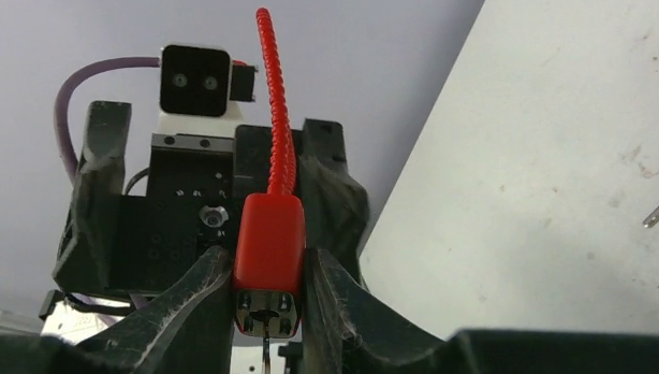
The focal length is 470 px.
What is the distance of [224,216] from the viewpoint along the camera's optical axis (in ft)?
0.787

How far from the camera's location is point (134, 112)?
658 millimetres

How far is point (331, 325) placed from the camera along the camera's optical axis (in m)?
0.085

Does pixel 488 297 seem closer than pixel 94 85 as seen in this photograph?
Yes

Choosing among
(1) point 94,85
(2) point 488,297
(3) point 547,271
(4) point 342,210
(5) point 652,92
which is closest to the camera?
(4) point 342,210

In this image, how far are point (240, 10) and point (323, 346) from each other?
0.639 metres

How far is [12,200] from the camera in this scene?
66.7 centimetres

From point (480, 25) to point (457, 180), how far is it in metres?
0.227

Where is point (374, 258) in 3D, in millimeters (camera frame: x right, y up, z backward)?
(69, -114, -752)

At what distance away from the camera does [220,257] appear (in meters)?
0.125

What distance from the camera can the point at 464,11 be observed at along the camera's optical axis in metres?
0.715

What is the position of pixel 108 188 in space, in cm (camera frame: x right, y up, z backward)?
(-8.3, -0.1, -16.8)

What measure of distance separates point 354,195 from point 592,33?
0.422 meters

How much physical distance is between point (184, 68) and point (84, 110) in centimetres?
46.3

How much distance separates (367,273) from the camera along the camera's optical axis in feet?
2.479

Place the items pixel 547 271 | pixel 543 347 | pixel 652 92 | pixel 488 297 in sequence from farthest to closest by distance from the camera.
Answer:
1. pixel 488 297
2. pixel 547 271
3. pixel 652 92
4. pixel 543 347

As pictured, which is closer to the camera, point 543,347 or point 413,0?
point 543,347

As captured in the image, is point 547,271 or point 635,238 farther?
point 547,271

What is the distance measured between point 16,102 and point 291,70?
1.306ft

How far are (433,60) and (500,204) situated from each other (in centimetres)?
29.8

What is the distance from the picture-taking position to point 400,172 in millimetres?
800

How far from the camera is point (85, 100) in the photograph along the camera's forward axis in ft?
2.090

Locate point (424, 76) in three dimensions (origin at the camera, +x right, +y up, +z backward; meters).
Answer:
(0.143, 0.169, -0.741)
